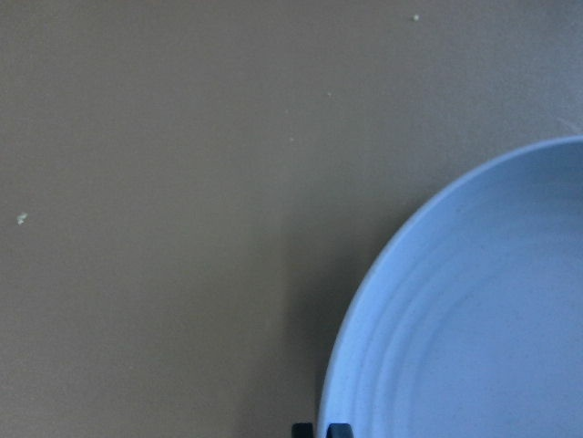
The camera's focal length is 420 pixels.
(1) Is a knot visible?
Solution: No
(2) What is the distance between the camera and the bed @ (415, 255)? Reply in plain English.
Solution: I can't find the bed in this picture.
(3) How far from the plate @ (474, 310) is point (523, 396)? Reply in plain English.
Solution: A string stretched from point (523, 396) to the plate @ (474, 310) would measure 4.1 cm.
